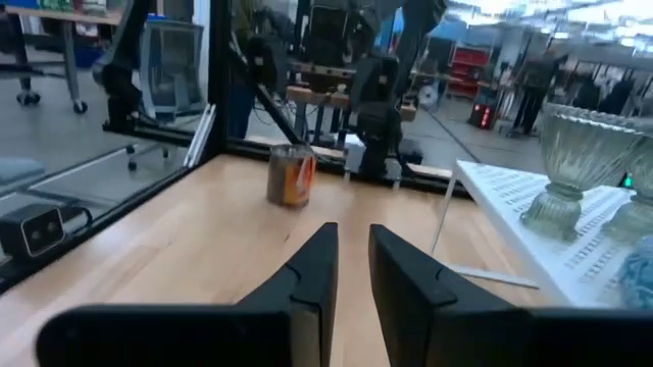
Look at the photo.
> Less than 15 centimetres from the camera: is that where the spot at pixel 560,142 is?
no
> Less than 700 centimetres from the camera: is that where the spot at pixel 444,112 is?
yes
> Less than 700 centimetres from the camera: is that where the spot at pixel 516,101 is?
yes
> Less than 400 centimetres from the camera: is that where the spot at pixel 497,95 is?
no
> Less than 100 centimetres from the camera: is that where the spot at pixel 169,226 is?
yes
